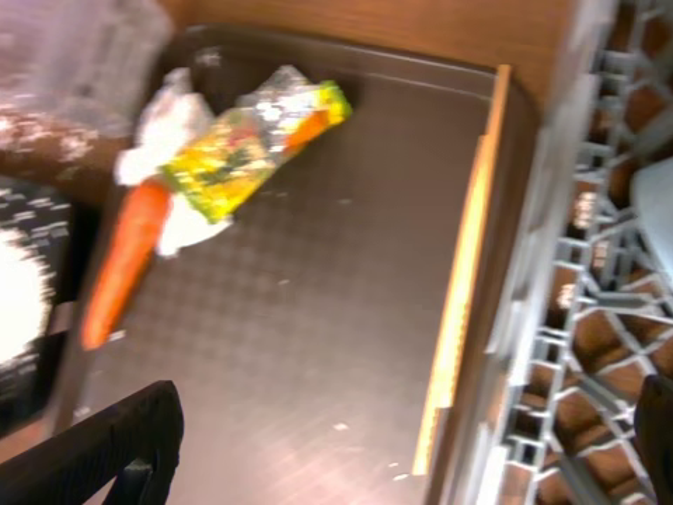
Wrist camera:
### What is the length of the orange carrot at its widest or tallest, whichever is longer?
13.6cm

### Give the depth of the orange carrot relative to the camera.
33.0cm

